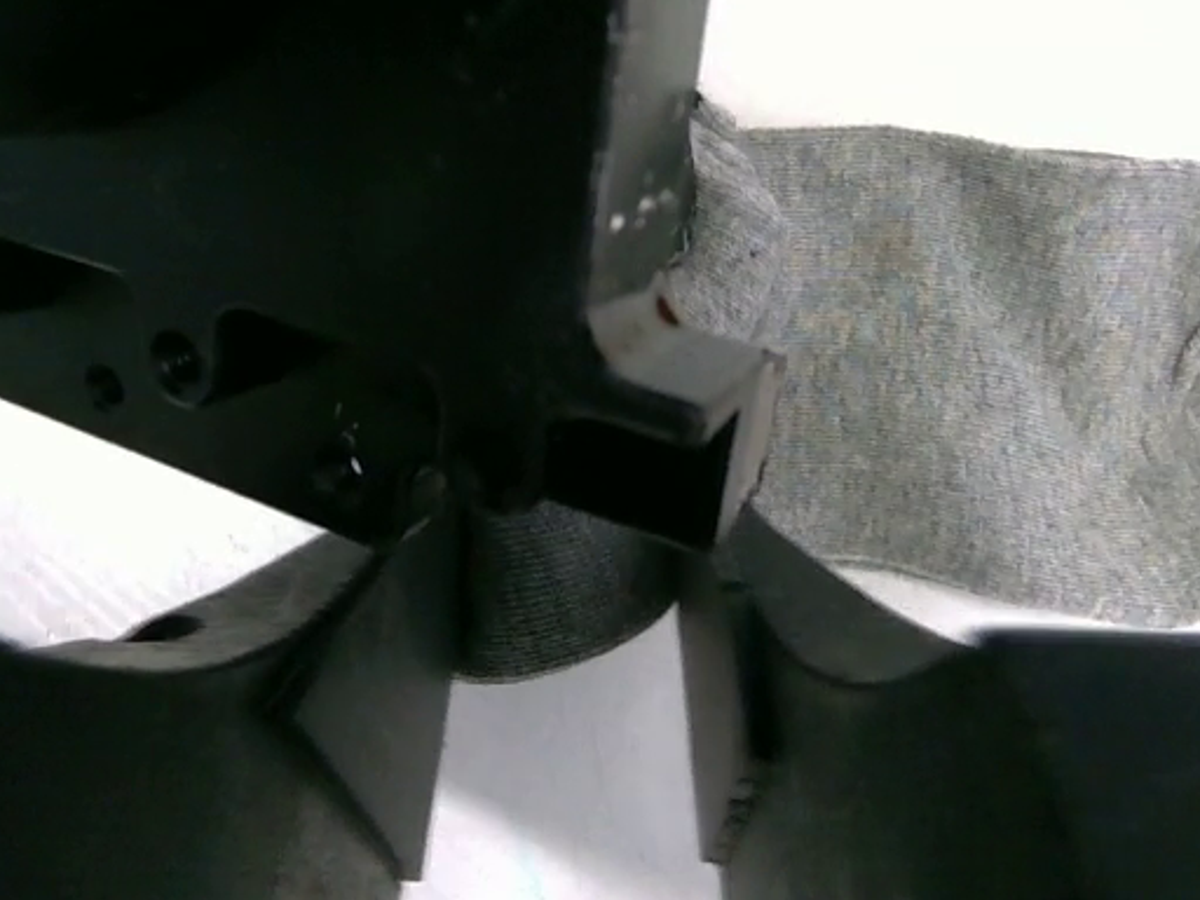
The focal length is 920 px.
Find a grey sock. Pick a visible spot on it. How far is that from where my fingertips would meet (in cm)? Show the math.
Where the fingertips would meet: pixel (567, 456), depth ≈ 14.9 cm
Grey sock: pixel (1058, 394), depth ≈ 17.1 cm
Forward = object depth − fingertip depth = 17.1 − 14.9 = 2.2 cm
Right of the fingertips ≈ 9.1 cm
Down from the fingertips ≈ -0.9 cm
Distance = √(forward² + right² + down²) = √(2.2² + 9.1² + (-0.9)²) = 9.4 cm
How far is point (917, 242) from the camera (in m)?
0.170
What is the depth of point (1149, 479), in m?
0.171
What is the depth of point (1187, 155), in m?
0.165
